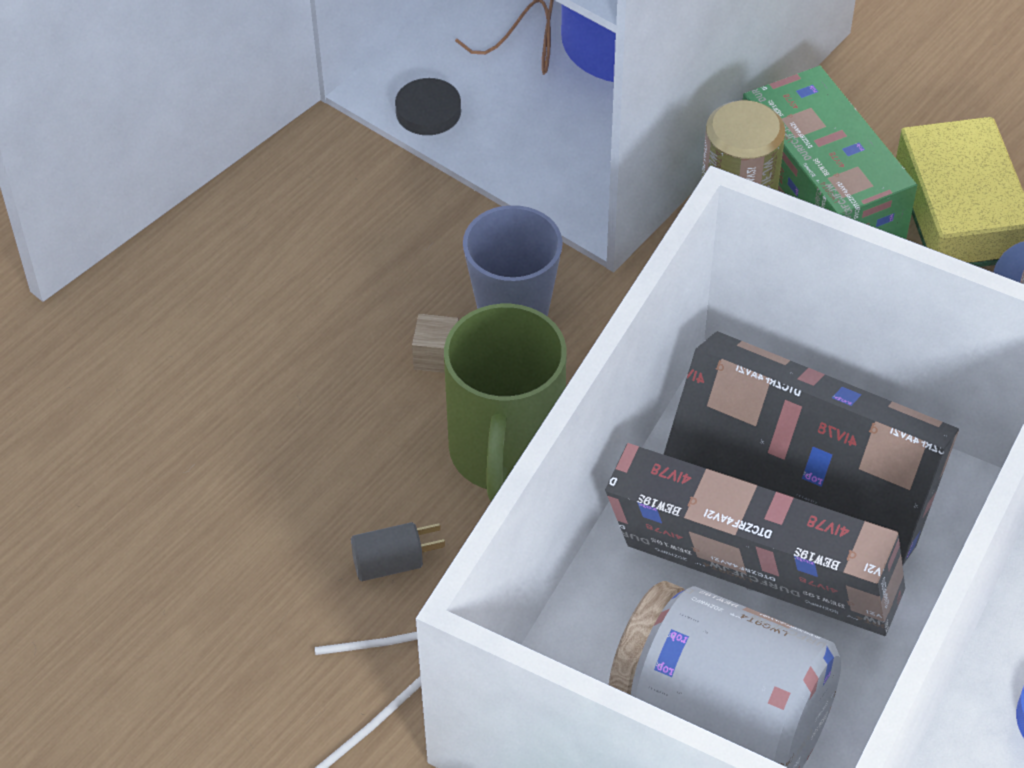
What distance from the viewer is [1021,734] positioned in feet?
4.433

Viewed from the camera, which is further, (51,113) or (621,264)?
(621,264)

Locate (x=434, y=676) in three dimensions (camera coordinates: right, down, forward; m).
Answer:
(-0.044, 0.166, 1.250)

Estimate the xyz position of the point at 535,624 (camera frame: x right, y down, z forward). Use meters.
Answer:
(0.015, 0.153, 1.398)

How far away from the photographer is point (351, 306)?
1.561 m

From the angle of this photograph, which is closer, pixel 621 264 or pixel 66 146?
pixel 66 146

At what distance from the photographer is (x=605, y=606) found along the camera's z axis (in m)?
1.406

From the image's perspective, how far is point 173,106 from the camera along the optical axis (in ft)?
5.079

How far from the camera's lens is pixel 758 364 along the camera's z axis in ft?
4.625

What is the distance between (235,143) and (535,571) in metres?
0.458

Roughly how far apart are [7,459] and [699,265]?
482 mm

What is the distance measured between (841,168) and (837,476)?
0.834 ft

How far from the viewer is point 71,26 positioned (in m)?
1.421

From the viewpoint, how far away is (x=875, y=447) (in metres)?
1.378

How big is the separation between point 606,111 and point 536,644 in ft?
1.525

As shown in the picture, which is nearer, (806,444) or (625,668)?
(625,668)

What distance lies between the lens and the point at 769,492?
4.357 feet
